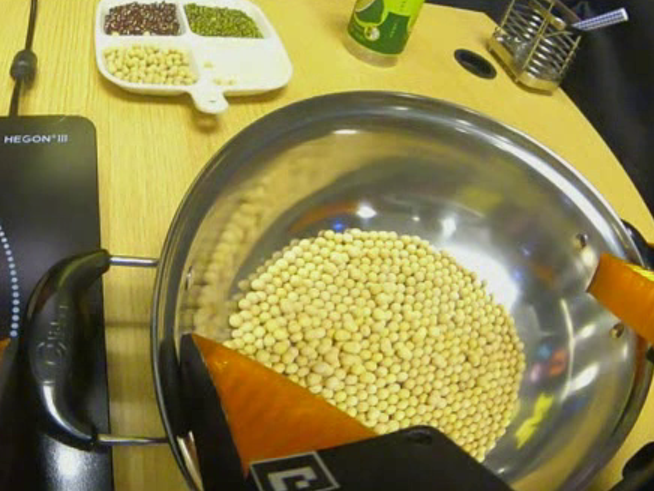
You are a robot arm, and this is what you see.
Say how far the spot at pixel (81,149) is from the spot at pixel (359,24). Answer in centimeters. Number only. 28.1
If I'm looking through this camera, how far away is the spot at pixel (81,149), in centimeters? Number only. 21.4
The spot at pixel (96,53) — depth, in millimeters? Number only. 274
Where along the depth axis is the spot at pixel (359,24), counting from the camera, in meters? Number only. 0.381
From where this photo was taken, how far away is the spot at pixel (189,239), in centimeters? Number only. 16.2
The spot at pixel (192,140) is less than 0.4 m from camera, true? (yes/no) yes
